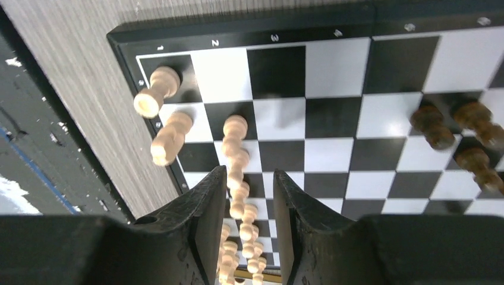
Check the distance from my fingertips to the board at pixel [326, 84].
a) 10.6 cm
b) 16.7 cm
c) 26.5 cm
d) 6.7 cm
d
